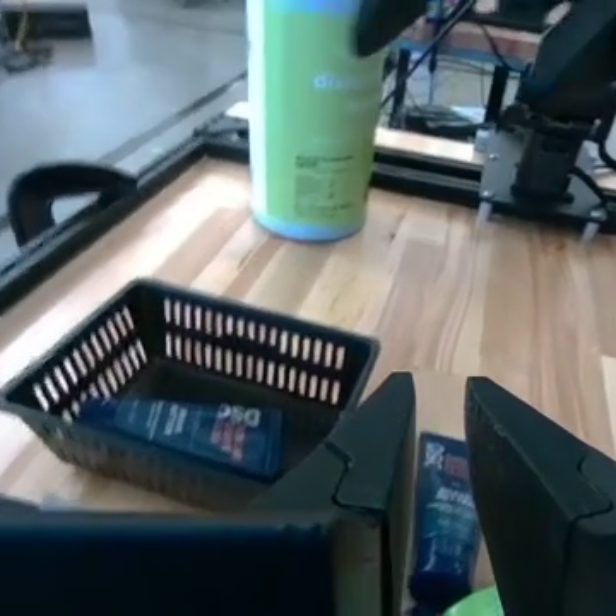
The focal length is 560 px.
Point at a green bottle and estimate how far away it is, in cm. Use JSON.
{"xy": [313, 84], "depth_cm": 40.8}
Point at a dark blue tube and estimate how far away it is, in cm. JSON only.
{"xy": [447, 527], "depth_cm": 25.5}
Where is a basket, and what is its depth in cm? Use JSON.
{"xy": [177, 344], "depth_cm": 34.3}
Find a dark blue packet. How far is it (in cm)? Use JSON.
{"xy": [226, 435], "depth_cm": 29.5}
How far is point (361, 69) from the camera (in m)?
0.41
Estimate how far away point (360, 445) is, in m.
0.07
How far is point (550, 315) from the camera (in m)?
0.44
